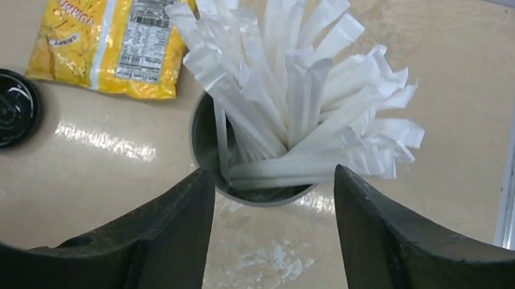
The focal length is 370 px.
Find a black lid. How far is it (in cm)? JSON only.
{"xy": [6, 100], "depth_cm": 39.8}
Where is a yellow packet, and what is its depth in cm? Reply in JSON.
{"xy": [107, 38], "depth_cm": 39.9}
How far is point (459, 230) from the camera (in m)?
0.398
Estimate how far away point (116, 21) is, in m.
0.400
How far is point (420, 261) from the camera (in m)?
0.061
